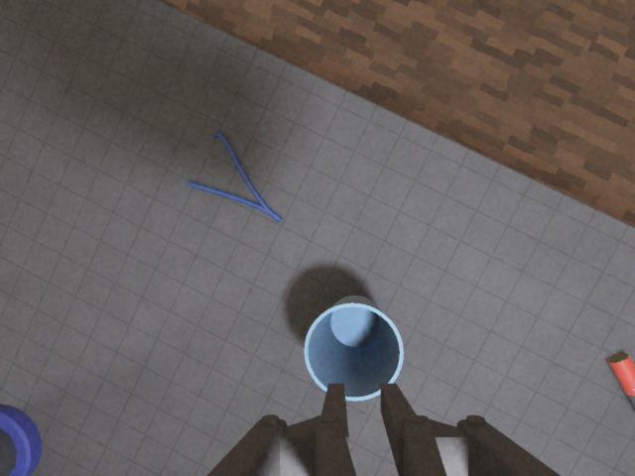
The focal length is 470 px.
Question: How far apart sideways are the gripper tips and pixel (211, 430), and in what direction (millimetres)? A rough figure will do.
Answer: left 135

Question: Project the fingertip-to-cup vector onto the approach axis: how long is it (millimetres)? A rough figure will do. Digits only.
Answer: 306

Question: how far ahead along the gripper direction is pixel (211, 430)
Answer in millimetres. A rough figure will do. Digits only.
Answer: 326

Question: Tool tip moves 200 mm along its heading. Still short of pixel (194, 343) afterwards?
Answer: yes

